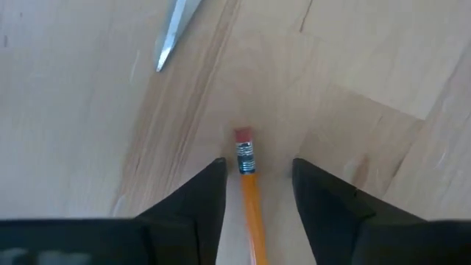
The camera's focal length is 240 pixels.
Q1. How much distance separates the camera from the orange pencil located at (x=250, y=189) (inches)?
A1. About 4 in

